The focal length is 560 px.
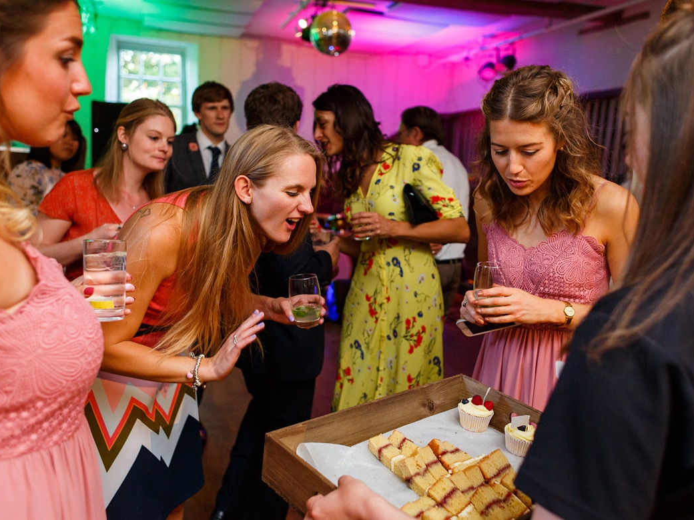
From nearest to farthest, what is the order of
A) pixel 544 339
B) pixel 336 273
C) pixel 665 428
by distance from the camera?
pixel 665 428 < pixel 544 339 < pixel 336 273

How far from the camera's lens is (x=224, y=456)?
10.8ft

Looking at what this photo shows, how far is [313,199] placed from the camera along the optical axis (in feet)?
6.79

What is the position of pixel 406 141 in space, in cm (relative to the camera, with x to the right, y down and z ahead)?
(57, -114, 539)

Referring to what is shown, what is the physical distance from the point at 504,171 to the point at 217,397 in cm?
309

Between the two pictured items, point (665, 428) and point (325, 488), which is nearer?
point (665, 428)

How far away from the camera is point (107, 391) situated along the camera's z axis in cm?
159

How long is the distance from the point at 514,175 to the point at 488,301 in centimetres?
44

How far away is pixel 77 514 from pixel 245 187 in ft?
3.26

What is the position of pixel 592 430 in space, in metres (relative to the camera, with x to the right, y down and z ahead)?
(0.30, 0.20, 0.67)

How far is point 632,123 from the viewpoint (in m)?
0.78

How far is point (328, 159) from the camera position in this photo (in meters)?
3.01

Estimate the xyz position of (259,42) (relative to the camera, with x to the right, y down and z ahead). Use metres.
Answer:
(-1.29, -3.23, 8.30)

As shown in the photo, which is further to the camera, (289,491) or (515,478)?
(289,491)

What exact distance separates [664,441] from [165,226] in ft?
4.31

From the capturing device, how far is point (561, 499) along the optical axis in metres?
0.69

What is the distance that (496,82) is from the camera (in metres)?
1.83

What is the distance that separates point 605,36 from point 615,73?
472mm

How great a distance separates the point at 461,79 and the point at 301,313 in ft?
26.2

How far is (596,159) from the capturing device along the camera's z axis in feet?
6.00

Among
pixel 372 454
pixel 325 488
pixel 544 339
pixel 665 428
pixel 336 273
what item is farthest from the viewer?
pixel 336 273

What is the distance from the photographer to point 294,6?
6708 mm

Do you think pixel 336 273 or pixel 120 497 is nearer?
pixel 120 497
